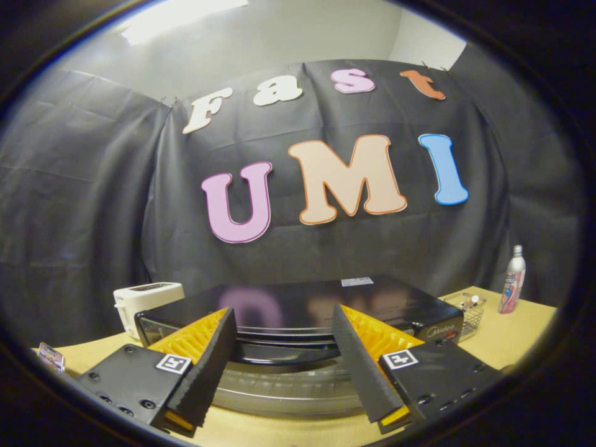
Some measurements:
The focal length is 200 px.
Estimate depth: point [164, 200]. 74.1cm
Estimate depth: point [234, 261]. 66.8cm
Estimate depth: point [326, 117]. 66.2cm
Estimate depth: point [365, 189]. 60.7cm
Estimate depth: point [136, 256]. 66.6cm
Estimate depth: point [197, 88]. 87.5cm
